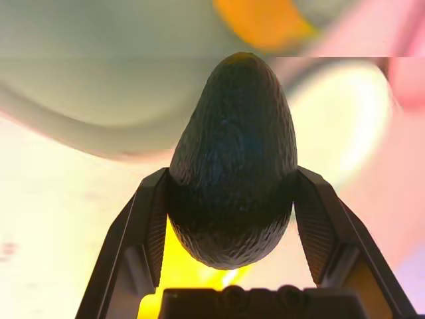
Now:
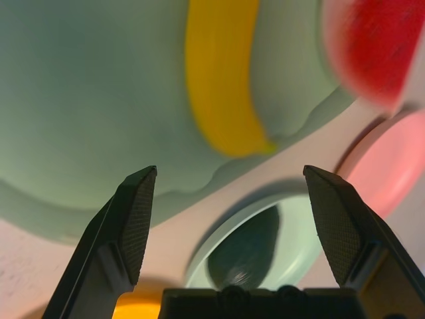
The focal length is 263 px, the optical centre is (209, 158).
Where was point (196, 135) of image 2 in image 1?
[226, 34]
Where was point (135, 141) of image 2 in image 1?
[170, 57]
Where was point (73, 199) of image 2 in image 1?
[134, 125]
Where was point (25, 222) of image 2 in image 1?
[104, 153]
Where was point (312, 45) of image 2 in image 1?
out of view
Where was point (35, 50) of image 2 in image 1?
out of view
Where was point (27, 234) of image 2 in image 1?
[109, 163]
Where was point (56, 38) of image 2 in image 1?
out of view
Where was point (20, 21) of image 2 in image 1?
out of view
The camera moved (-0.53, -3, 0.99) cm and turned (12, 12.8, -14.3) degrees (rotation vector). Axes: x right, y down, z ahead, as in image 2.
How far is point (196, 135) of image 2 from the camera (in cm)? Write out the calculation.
In image 1: (226, 34)
Lens distortion: small
Corrected for the turn = (226, 34) rotated by (-12, -12.8, 14.3) degrees = (190, 96)
Parallax in y = 96 − 135 = -39 px
Pixels from centre = 96 − 158 = -62 px
Depth = (focal length × move down − pixels from centre × move ahead) / parallax = (263 × (-3) − (-62) × 0.99) / (-39) = (-789 − (-61.38)) / (-39) = -727.62 / (-39) = 18.7 cm
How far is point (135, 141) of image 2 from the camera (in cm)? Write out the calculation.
In image 1: (170, 57)
Lens distortion: small
Corrected for the turn = (170, 57) rotated by (-12, -12.8, 14.3) degrees = (131, 99)
Parallax in y = 99 − 141 = -42 px
Pixels from centre = 99 − 158 = -59 px
Depth = (focal length × move down − pixels from centre × move ahead) / parallax = (263 × (-3) − (-59) × 0.99) / (-42) = (-789 − (-58.41)) / (-42) = -730.59 / (-42) = 17.4 cm
